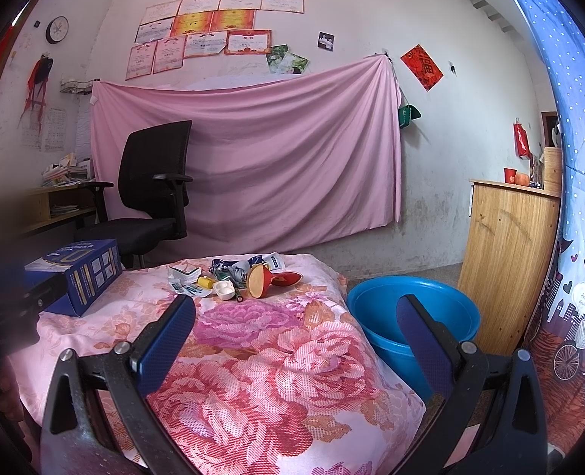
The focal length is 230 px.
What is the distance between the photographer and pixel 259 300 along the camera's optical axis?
32.9cm

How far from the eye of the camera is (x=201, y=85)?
1.03 m

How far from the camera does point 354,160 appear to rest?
48.55 inches

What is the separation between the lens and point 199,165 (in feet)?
3.64

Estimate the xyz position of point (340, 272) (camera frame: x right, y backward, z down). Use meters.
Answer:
(0.309, -1.469, 0.228)

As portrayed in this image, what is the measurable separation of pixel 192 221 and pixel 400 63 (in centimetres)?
173.0

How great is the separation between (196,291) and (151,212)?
3.180ft

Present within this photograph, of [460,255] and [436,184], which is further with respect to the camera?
[460,255]

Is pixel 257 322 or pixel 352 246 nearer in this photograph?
pixel 257 322

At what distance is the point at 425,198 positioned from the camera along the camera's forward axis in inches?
57.02

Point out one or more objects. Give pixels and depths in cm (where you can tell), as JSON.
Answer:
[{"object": "cut fruit", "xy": [258, 284], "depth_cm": 33.7}, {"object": "carton", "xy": [80, 272]}, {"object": "wooden cabinet", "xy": [509, 255]}, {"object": "blue basin", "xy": [383, 312], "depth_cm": 49.2}]

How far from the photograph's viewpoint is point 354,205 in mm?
1288

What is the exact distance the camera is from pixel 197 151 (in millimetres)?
1099

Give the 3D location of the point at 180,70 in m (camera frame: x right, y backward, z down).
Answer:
(-0.665, -0.987, -0.977)

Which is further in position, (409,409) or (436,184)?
(436,184)

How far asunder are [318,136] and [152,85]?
3.467ft

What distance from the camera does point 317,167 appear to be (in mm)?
1237

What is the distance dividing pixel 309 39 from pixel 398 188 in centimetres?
110.3
